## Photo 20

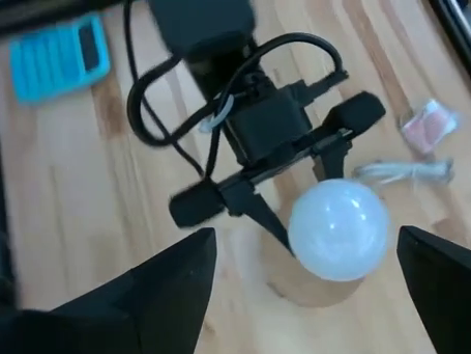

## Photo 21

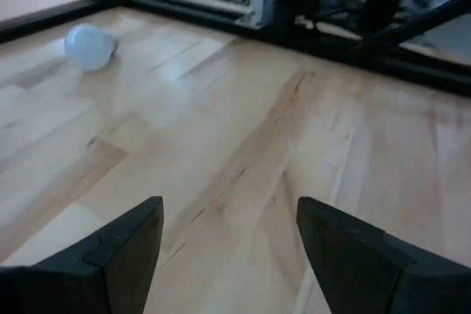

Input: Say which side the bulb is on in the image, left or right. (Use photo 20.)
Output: Right
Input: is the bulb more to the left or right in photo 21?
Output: Left
